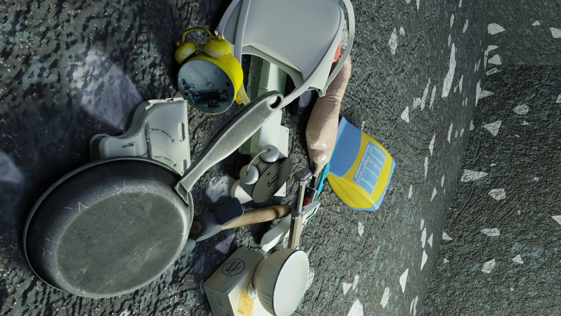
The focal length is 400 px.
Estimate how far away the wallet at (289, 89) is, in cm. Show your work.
Opposite edges: (288, 74), (291, 115)
Actual size ≈ 7.5 cm
Size in pixels = sqrt((291 - 288)^2 + (115 - 74)^2) = 41 px
Distance = focal length * actual size / size in pixels = 400 * 7.5 / 41 = 73.2 cm
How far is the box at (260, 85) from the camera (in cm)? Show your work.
Opposite edges: (266, 59), (254, 155)
Actual size ≈ 16.9 cm
Size in pixels = sqrt((266 - 254)^2 + (155 - 59)^2) = 97 px
Distance = focal length * actual size / size in pixels = 400 * 16.9 / 97 = 69.7 cm
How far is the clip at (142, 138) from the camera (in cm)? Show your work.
Opposite edges: (89, 141), (189, 140)
Actual size ≈ 12.6 cm
Size in pixels = sqrt((189 - 89)^2 + (141 - 140)^2) = 100 px
Distance = focal length * actual size / size in pixels = 400 * 12.6 / 100 = 50.4 cm
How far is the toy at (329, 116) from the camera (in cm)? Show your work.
Opposite edges: (344, 62), (318, 175)
Actual size ≈ 26.0 cm
Size in pixels = sqrt((344 - 318)^2 + (175 - 62)^2) = 116 px
Distance = focal length * actual size / size in pixels = 400 * 26.0 / 116 = 89.7 cm
